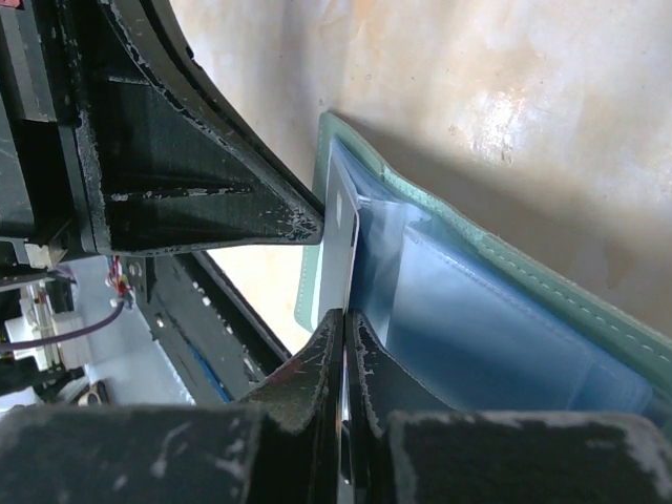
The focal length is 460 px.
Input: closer to camera: the point at (502, 338) or the point at (264, 153)?
(a) the point at (264, 153)
(b) the point at (502, 338)
Output: b
Input: Which one is deeper in the image, the blue-grey inner panel at (501, 336) or the point at (315, 368)?
(a) the point at (315, 368)
(b) the blue-grey inner panel at (501, 336)
Output: b
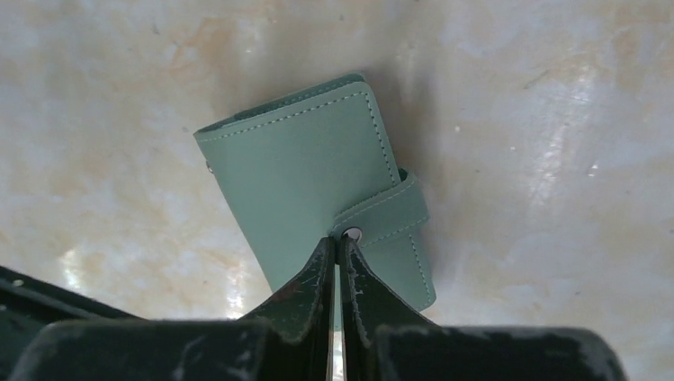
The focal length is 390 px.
Input: closer to camera: the point at (67, 160) or the point at (121, 31)?
(a) the point at (67, 160)
(b) the point at (121, 31)
Output: b
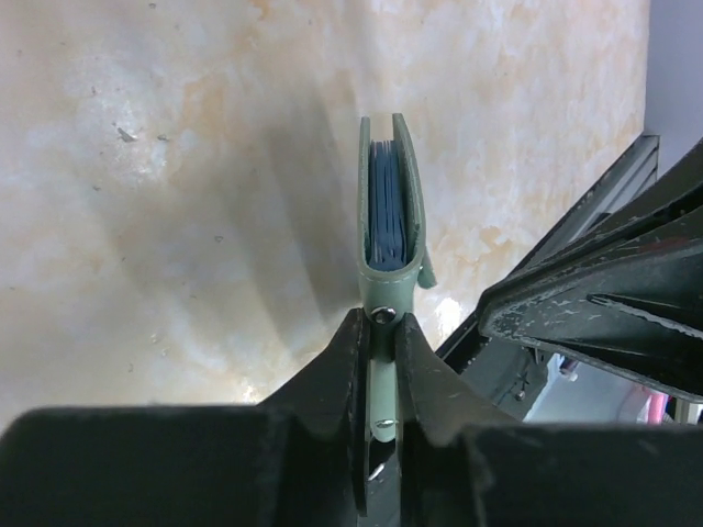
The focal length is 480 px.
Input: closer to camera: the point at (201, 231) or the credit cards at (391, 209)?
(a) the point at (201, 231)
(b) the credit cards at (391, 209)
Output: b
